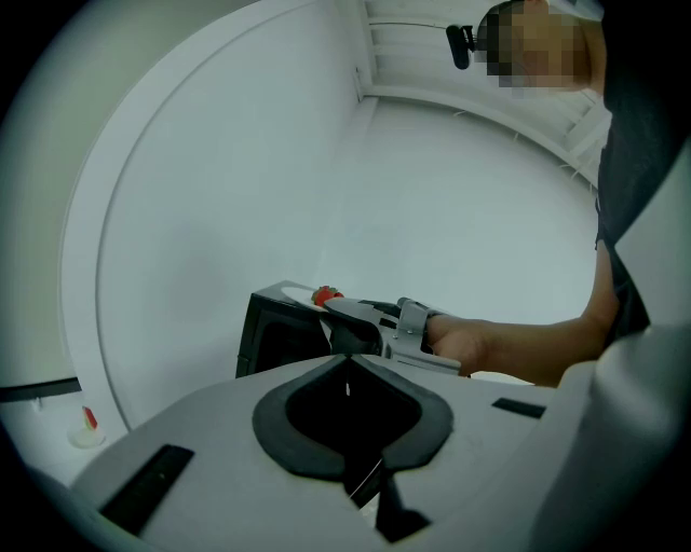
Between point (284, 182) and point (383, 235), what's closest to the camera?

point (284, 182)

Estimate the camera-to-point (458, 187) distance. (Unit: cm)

87.4 cm

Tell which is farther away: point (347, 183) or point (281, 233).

point (347, 183)

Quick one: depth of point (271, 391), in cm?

6.2 cm

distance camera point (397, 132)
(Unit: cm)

98.0 cm

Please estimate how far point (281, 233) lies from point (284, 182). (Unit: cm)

24.5 cm

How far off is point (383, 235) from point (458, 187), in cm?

62.3 cm

